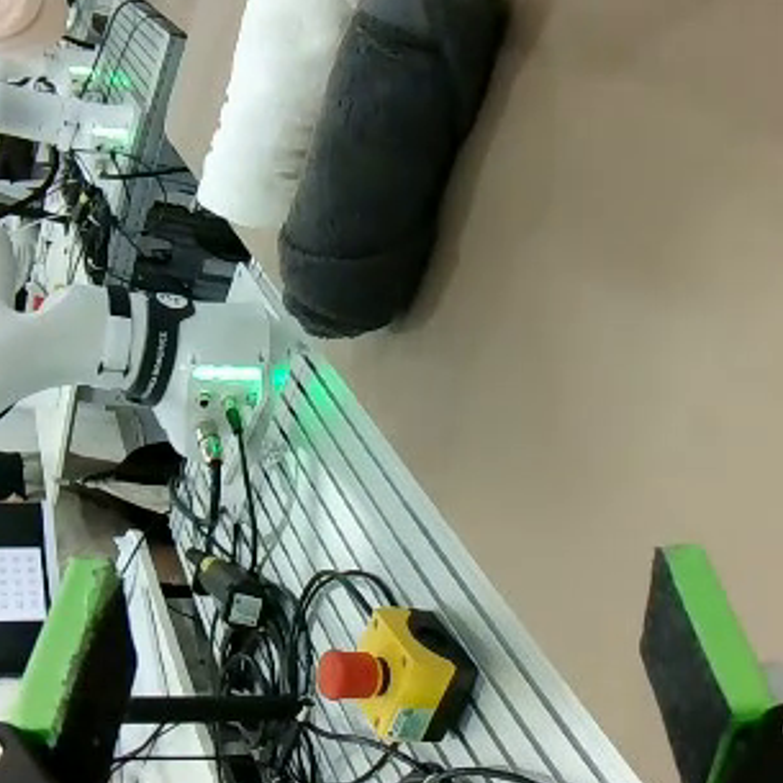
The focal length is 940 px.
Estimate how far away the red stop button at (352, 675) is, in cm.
67.5
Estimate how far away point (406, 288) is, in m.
0.510
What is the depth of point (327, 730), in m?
0.817
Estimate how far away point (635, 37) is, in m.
0.392
